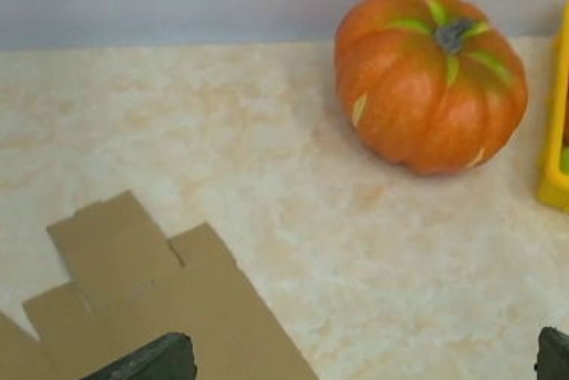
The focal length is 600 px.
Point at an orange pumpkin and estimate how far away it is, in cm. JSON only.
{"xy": [433, 96], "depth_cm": 60.9}
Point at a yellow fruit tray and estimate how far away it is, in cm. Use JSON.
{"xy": [565, 192], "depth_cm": 70.6}
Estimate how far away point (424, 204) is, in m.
0.692
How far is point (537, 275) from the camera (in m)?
0.683
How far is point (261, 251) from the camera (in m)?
0.609
